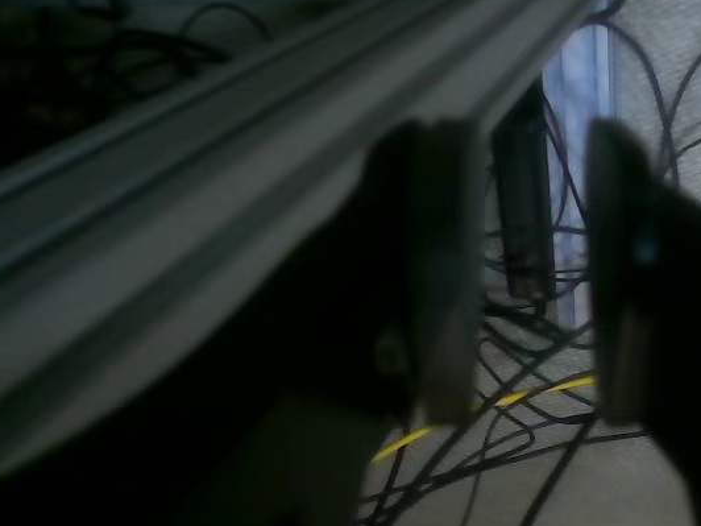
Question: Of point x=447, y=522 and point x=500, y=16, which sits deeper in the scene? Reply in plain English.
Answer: That would be point x=447, y=522.

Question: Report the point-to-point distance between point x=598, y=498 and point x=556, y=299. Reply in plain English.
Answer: roughly 0.368 m

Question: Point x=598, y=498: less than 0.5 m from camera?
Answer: No.

